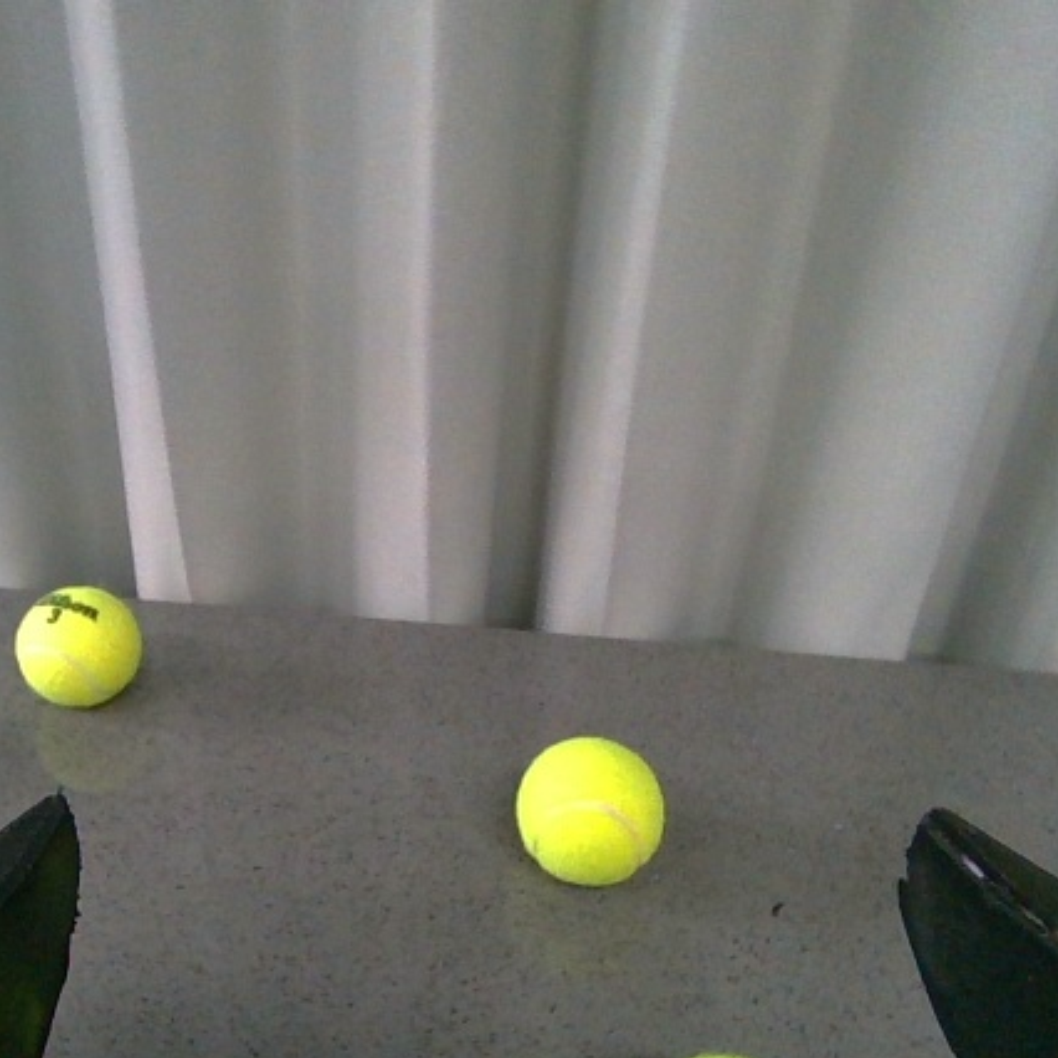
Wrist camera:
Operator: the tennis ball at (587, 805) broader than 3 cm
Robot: Yes.
